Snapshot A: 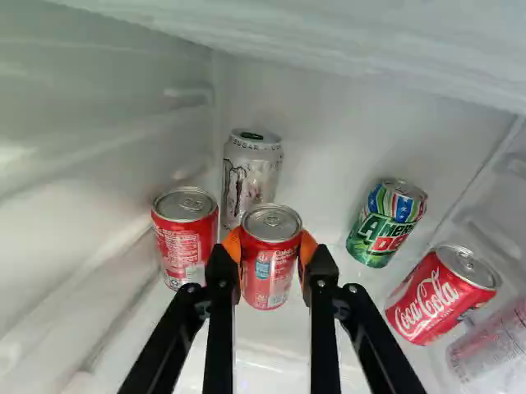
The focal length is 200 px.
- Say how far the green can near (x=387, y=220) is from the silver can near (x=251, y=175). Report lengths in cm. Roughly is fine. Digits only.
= 18
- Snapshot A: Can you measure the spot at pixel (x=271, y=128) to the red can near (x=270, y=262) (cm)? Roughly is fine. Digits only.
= 20
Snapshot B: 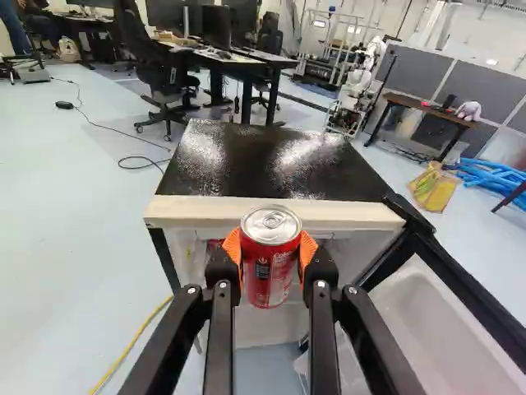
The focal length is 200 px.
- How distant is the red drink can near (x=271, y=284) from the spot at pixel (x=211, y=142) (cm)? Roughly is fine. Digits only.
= 40
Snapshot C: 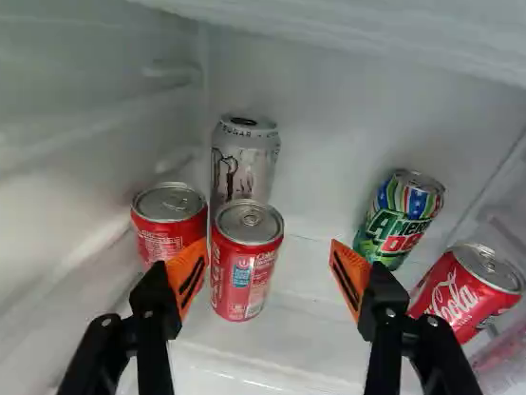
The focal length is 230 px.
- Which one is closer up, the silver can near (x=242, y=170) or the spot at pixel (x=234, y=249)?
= spot at pixel (x=234, y=249)
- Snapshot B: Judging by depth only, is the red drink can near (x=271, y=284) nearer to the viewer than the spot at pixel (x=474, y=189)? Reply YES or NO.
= YES
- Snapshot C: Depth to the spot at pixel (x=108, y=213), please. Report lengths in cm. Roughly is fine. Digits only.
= 17
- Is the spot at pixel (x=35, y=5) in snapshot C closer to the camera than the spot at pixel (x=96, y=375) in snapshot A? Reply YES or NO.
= YES
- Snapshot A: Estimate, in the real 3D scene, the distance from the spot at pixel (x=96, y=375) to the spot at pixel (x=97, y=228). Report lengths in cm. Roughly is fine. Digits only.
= 12
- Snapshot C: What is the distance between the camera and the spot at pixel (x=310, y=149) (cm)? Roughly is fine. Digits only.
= 28
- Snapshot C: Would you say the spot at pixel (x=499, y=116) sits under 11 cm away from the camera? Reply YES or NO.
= NO
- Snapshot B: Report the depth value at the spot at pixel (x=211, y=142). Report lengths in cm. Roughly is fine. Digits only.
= 46
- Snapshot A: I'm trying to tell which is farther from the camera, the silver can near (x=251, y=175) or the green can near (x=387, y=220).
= green can
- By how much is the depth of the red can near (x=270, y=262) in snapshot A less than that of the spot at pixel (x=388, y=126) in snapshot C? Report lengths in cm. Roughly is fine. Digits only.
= 13
